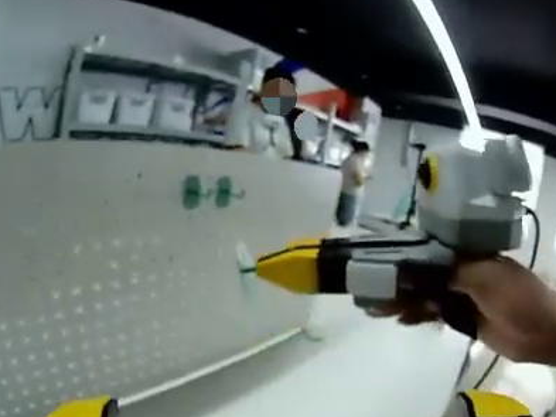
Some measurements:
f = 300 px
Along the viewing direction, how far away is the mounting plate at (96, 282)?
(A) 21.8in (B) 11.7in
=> (B) 11.7in
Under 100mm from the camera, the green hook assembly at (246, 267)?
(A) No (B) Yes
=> (A) No
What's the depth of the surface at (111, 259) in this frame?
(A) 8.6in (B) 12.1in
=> (B) 12.1in
